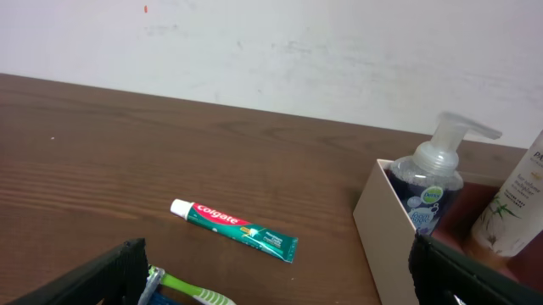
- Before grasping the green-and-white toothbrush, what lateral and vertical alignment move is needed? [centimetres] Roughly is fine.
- You'd go 7 centimeters left and 14 centimeters down.
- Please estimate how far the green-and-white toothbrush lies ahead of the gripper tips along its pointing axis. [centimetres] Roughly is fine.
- The green-and-white toothbrush is 9 centimeters ahead.
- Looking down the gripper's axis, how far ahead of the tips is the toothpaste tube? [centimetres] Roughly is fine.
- The toothpaste tube is 16 centimeters ahead.
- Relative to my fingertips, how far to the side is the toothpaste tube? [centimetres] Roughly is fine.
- Just about 3 centimeters left.
